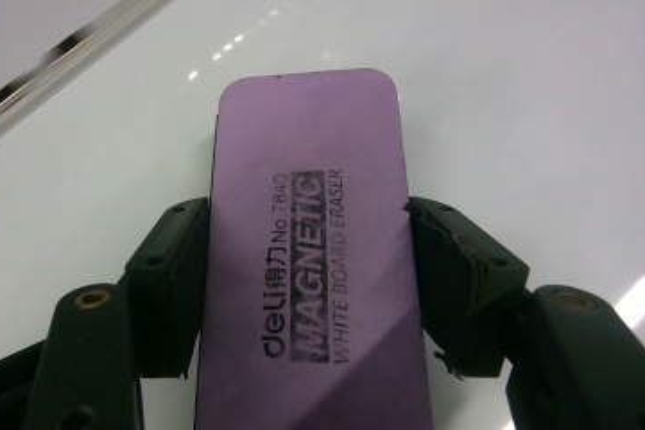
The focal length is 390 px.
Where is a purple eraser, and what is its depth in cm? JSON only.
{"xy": [314, 359], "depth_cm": 7.8}
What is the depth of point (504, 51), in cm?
13.8
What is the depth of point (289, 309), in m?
0.082
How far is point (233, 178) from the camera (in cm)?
9.5
